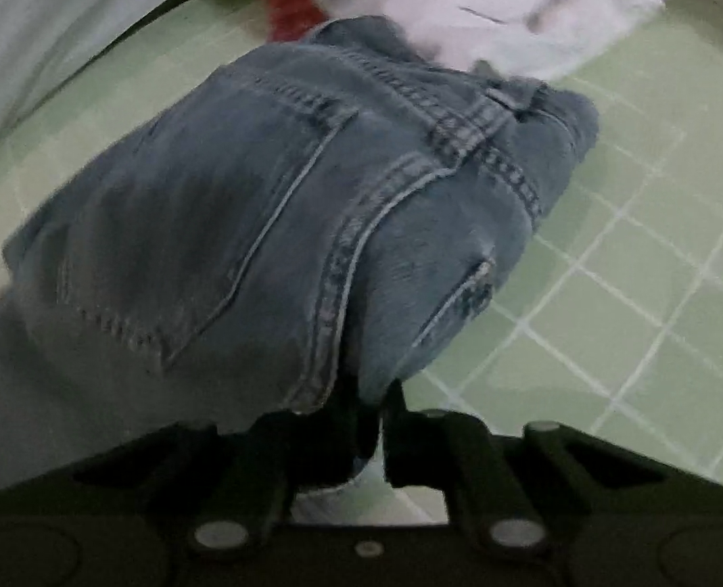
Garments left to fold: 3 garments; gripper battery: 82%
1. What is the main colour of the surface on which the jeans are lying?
Light green
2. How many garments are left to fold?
3 garments
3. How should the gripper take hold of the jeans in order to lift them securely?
It should grip several layers of the fabric firmly, preferably at the thick waistband, and lift slowly so that they do not unfold.
4. How do the mat seen at (701, 236) and the surface at (441, 40) compare, which is closer to the camera? Answer in JSON.
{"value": "mat seen at (701, 236)"}
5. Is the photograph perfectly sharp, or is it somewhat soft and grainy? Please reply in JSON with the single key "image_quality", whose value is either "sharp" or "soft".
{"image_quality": "soft"}
